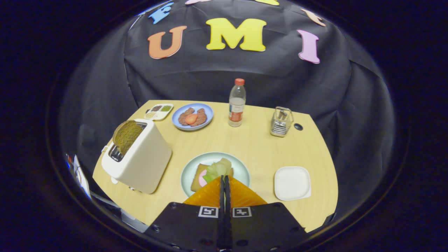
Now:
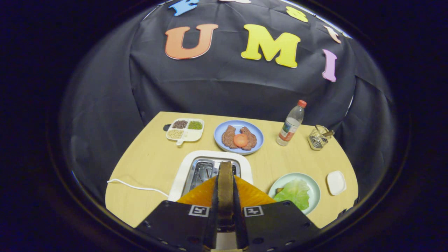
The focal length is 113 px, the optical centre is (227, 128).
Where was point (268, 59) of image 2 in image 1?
[232, 47]
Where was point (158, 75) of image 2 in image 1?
[146, 72]
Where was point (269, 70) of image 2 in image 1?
[235, 57]
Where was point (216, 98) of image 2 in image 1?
[190, 86]
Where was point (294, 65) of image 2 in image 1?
[262, 49]
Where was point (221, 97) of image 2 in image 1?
[194, 85]
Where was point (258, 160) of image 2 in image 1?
[199, 137]
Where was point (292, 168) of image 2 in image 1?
[230, 148]
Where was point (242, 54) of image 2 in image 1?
[207, 46]
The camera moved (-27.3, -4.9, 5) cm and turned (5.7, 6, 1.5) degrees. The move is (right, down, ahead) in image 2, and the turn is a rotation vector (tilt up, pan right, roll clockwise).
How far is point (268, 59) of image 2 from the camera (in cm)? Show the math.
In image 1: (232, 47)
Lens distortion: too large to triangulate
Depth by eye ≈ 50.4 cm
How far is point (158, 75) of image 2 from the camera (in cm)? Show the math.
In image 1: (146, 72)
Lens distortion: too large to triangulate
Depth by eye ≈ 51.7 cm
